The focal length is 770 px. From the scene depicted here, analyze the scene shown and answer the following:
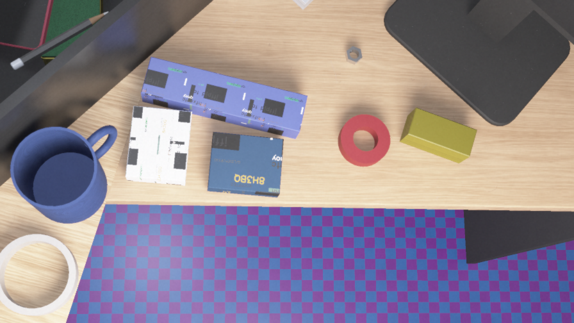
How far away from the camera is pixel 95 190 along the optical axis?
0.837m

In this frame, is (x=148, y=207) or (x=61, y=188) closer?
(x=61, y=188)

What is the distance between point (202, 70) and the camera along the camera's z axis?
92.7 centimetres

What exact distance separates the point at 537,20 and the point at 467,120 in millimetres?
173

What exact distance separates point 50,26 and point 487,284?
114.3cm

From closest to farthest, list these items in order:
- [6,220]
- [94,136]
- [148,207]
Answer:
[94,136] < [6,220] < [148,207]

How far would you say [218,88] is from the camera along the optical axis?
92.5 cm

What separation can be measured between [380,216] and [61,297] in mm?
944

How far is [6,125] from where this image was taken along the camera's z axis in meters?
0.777

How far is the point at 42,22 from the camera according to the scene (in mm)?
884

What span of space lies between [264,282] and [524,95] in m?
0.790

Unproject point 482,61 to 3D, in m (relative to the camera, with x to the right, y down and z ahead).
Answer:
(0.257, -0.132, 1.010)

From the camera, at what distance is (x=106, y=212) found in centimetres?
161.0

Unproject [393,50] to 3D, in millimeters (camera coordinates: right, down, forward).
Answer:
(140, -145, 1007)

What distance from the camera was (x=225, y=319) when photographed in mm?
1594

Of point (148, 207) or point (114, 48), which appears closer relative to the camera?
point (114, 48)

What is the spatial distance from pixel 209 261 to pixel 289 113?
0.755 m

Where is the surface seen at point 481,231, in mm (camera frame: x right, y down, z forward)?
(408, 146, 1606)

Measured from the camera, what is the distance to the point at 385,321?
1.636 m

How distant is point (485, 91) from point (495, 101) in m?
0.018

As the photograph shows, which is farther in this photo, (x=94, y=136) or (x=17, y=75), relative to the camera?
(x=17, y=75)

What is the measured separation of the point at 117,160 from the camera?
928 millimetres

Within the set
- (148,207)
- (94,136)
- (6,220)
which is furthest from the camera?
(148,207)
